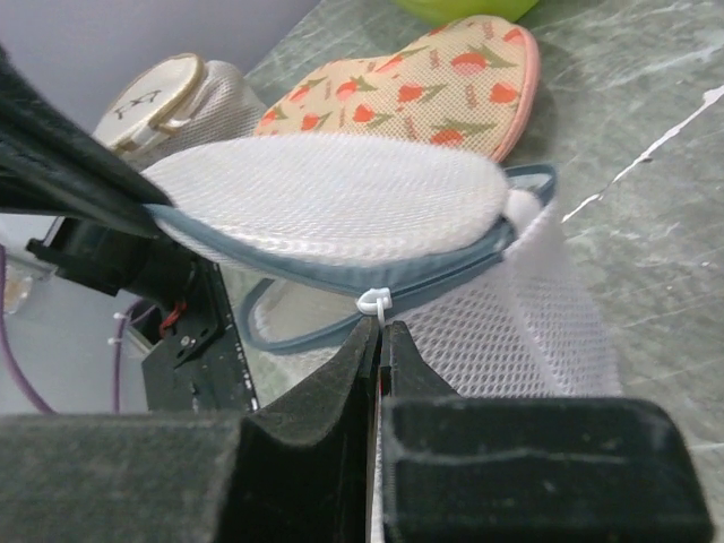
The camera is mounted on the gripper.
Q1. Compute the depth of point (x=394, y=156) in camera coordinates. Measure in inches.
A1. 7.8

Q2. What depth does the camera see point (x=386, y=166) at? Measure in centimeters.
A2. 19.2

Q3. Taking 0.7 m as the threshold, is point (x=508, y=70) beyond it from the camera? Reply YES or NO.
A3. NO

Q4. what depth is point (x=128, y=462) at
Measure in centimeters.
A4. 3.3

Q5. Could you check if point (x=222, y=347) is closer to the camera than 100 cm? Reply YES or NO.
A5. YES

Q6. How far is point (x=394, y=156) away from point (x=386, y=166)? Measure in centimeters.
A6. 0.9

